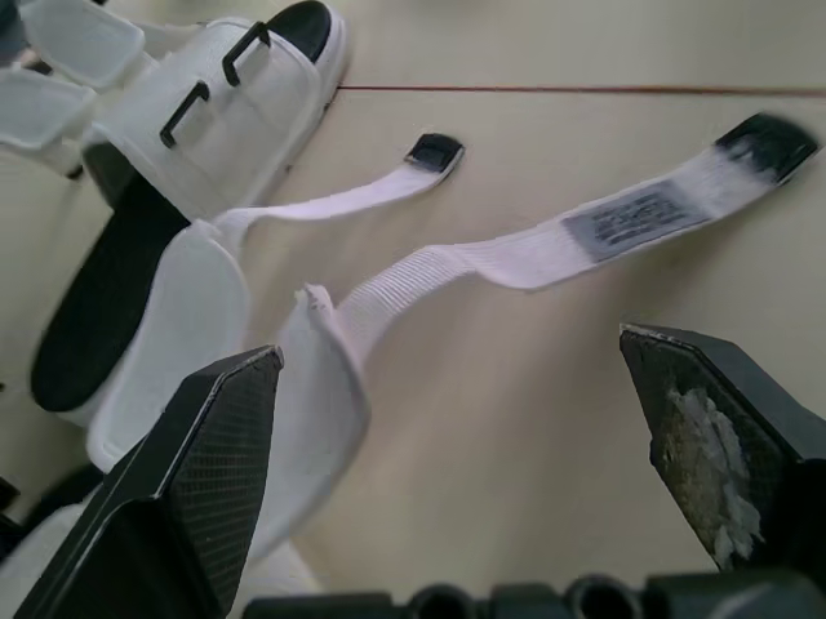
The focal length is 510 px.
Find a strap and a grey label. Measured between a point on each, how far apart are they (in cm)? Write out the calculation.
Strap: at (431, 160), depth ≈ 21.6 cm
Grey label: at (654, 212), depth ≈ 15.3 cm
Offset in the image plane ≈ 7.5 cm
Depth offset = 21.6 - 15.3 = 6.3 cm
Distance = √(offset in the image plane² + depth offset²) = √(7.5² + 6.3²) = 9.8 cm
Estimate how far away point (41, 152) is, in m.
0.277
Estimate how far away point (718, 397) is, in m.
0.069
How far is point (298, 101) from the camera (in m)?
0.262
